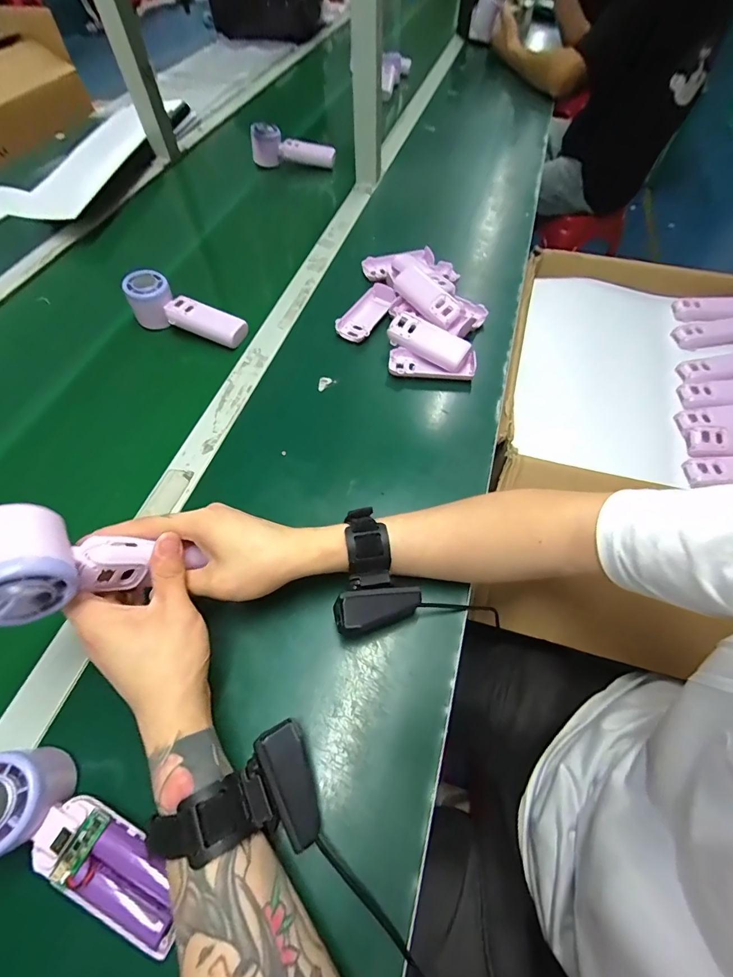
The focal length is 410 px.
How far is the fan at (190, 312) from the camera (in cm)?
55.3
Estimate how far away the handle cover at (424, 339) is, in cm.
52.4
